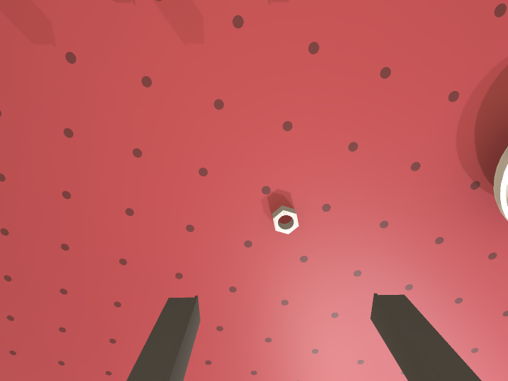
What horizontal-and-vertical displacement aligns the gripper with the surface at (82, 379)?
left: 18 centimetres, down: 17 centimetres

does the nut at (288, 225) fall within 3 centimetres of gripper tips
Reply YES or NO.
NO

Which lies nearer to the arm's fingertips, the surface at (165, 37) or the surface at (504, 242)?
the surface at (165, 37)

Determine the axial distance between the fingertips and the surface at (82, 379).
9 centimetres

